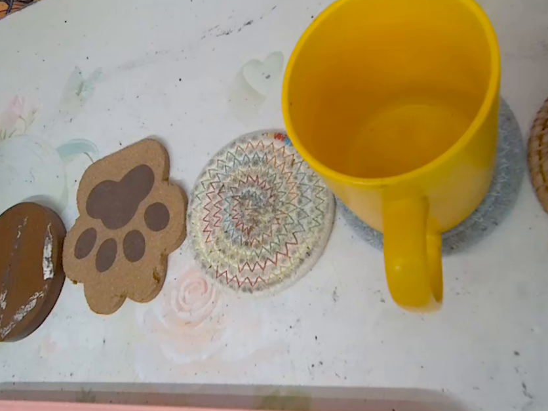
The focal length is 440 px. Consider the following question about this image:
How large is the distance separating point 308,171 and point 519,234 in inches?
4.75

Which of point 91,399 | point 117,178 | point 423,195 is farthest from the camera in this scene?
point 117,178

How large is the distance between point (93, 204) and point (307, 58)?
23.7 cm

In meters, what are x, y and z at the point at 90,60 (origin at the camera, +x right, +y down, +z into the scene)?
(-0.178, -0.131, 0.418)

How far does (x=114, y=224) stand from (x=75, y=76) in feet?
0.56

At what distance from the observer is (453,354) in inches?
8.88

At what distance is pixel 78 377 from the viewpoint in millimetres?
321

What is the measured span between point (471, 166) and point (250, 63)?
8.22 inches

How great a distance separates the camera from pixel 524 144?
0.772 feet

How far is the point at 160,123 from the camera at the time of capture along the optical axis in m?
0.35

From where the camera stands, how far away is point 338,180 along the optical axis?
0.16 metres

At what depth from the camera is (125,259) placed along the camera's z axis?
32.4 cm

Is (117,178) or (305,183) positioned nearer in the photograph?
(305,183)

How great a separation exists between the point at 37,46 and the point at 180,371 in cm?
36.9

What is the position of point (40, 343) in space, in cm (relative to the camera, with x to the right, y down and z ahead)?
(-18.4, 10.0, 34.6)

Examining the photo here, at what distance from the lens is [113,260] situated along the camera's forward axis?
32.8 cm

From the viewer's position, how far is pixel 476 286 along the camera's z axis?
229mm

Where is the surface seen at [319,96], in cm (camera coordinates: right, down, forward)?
(2.1, -4.7, 20.5)

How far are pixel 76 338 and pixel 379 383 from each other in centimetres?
22.5

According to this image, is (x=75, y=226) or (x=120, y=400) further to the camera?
(x=75, y=226)

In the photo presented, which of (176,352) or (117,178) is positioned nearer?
(176,352)

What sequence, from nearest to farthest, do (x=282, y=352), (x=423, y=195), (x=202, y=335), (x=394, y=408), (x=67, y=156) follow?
(x=423, y=195) < (x=394, y=408) < (x=282, y=352) < (x=202, y=335) < (x=67, y=156)

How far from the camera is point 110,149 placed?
0.37m
